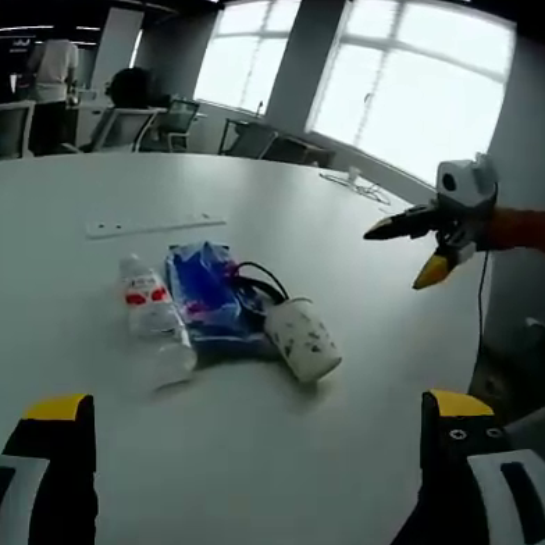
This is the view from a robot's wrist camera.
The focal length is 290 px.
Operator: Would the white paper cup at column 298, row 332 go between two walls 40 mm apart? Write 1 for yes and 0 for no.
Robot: 0
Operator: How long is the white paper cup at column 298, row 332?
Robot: 0.089 m
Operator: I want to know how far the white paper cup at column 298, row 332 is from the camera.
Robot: 0.308 m
